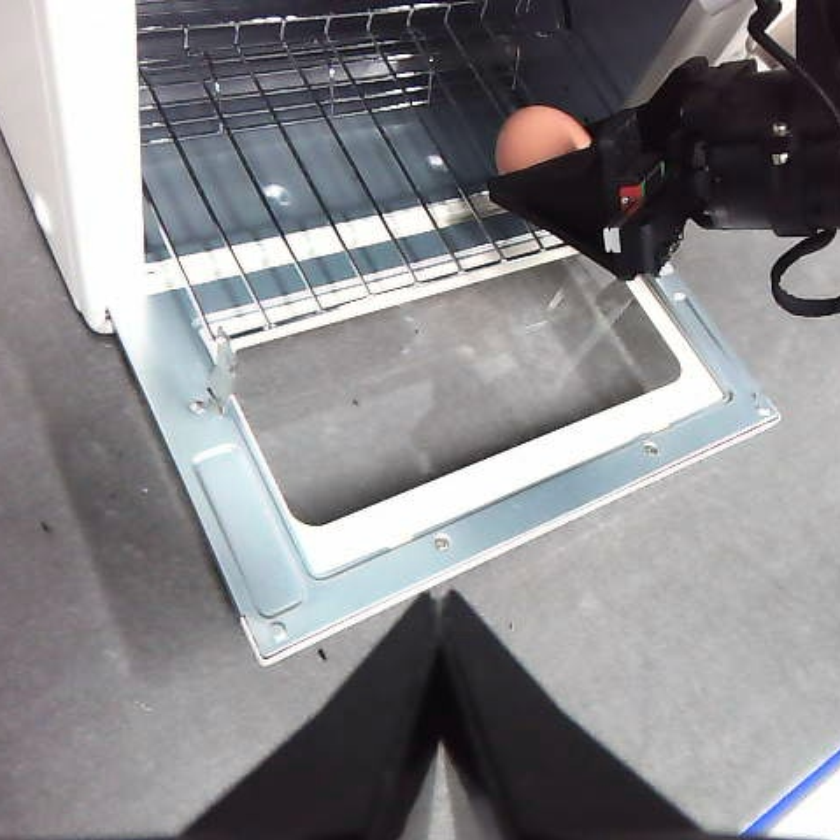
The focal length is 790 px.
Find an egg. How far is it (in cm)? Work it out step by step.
Location: (539, 132)
Edge pixels: (497, 146), (575, 120)
Size in the image = sqrt((575 - 497)^2 + (146 - 120)^2) = 82 px
Real size: about 4.1 cm
Distance = focal length * real size / size in the image = 790 * 4.1 / 82 = 39.5 cm
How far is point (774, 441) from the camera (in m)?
0.475
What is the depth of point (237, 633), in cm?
33.5
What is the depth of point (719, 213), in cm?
33.6
